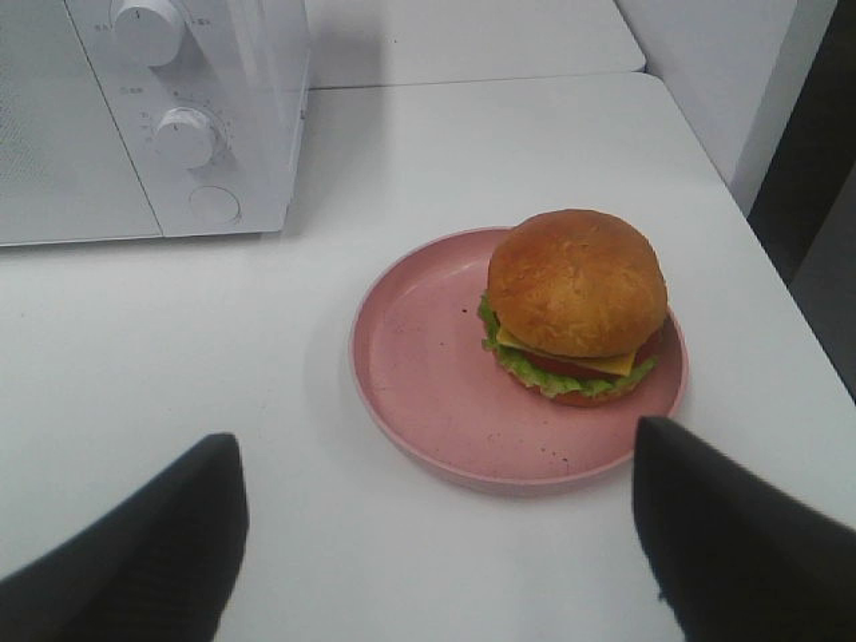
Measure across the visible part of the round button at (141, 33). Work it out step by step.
Physical span ≈ 3.7 cm
Edge pixels: (114, 33), (183, 33)
Apparent span = 183 - 114 = 69 px
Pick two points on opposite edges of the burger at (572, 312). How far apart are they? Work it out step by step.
Physical span ≈ 10.6 cm
Edge pixels: (554, 400), (593, 212)
Apparent span = √((593 - 554)² + (400 - 212)²) = 192 px
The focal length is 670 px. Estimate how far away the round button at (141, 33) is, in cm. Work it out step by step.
Depth = focal length · physical span / apparent span = 670 · 3.7 / 69 = 35.9 cm
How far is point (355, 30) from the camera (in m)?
0.729
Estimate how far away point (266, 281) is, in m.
0.475
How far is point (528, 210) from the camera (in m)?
0.526
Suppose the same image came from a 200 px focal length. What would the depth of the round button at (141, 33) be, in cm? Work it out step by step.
Depth = focal length · physical span / apparent span = 200 · 3.7 / 69 = 10.7 cm
